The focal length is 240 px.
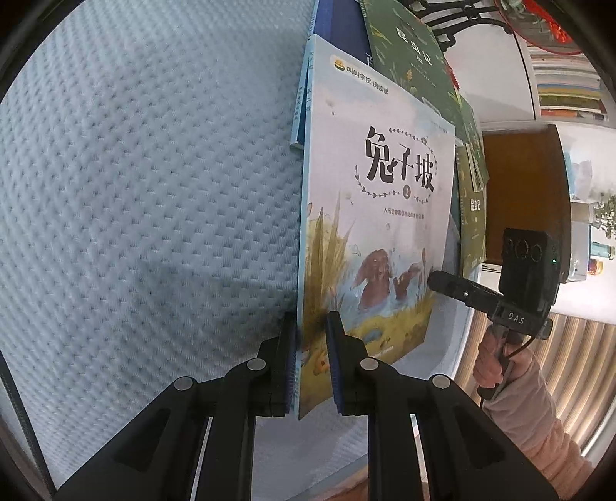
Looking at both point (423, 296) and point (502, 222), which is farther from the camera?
point (502, 222)

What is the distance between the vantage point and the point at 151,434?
43 mm

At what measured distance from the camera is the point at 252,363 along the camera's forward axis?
79 mm

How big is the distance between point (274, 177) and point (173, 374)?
0.12 metres

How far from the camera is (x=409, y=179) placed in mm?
172

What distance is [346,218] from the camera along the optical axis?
13.6cm

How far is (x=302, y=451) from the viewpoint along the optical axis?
0.546 ft

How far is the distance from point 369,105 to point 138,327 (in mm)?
183

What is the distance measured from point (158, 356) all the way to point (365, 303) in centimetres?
13.5

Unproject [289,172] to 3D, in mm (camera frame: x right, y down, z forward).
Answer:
(-9, -47, 125)

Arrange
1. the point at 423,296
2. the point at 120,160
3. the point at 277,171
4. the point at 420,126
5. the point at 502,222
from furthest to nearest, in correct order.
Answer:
the point at 502,222 → the point at 423,296 → the point at 420,126 → the point at 277,171 → the point at 120,160

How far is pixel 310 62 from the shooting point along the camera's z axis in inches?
3.95

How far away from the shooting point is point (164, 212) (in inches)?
3.55

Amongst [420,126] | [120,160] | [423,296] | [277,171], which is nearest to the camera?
[120,160]

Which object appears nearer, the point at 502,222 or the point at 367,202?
the point at 367,202

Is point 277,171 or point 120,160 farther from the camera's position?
point 277,171

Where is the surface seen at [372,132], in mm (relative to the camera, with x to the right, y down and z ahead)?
(44, -81, 135)

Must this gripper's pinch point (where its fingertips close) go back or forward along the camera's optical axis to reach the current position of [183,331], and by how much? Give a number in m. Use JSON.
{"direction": "back", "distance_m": 0.030}

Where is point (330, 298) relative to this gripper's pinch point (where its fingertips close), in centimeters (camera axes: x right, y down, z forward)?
(1.5, -1.1, 0.8)

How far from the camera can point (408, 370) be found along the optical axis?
0.829 feet

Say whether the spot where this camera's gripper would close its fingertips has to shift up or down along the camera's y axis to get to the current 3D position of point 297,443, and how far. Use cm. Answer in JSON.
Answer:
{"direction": "down", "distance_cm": 12.7}

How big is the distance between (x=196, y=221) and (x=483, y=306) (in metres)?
0.27

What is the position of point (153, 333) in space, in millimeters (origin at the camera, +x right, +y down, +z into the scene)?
(-72, 36, 92)

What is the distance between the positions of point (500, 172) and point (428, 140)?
46.5 centimetres

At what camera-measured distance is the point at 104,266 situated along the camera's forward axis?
3.02 inches

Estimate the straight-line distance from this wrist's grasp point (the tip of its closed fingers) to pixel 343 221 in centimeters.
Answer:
6.0

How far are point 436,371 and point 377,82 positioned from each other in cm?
41.7
